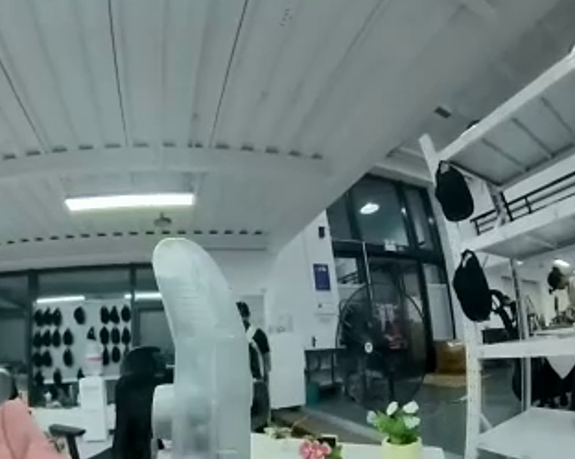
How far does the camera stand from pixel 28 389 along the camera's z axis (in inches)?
92.24

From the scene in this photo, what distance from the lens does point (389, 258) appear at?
6.022 metres

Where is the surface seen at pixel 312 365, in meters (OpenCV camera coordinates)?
(0.452, 1.984, 3.893)

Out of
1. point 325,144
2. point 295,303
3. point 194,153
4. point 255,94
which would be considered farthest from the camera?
point 295,303

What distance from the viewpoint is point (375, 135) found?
2.516 metres

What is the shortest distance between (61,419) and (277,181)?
3.993 meters

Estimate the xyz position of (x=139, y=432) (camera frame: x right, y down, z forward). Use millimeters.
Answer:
(-698, 968, 971)

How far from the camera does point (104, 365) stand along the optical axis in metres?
2.985

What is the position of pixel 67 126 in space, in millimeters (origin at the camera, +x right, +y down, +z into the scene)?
(-1606, -943, 1809)

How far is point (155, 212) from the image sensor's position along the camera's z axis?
3350 millimetres

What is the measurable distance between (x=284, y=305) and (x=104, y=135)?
10.723 feet

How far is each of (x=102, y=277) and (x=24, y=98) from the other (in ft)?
9.581

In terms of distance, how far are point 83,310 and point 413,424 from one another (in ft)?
14.050

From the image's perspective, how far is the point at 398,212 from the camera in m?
6.812

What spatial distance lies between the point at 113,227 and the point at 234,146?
6.962 ft

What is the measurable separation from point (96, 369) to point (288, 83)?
144.83 inches

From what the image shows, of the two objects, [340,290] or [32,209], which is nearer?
[32,209]

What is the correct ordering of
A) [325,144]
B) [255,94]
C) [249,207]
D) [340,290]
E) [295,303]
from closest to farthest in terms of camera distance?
[255,94] → [325,144] → [249,207] → [295,303] → [340,290]

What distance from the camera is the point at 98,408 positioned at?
2.292m

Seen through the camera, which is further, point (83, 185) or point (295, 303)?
point (295, 303)

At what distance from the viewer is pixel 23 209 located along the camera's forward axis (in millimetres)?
2415

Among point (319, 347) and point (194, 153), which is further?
point (319, 347)

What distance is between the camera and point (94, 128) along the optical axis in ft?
6.347
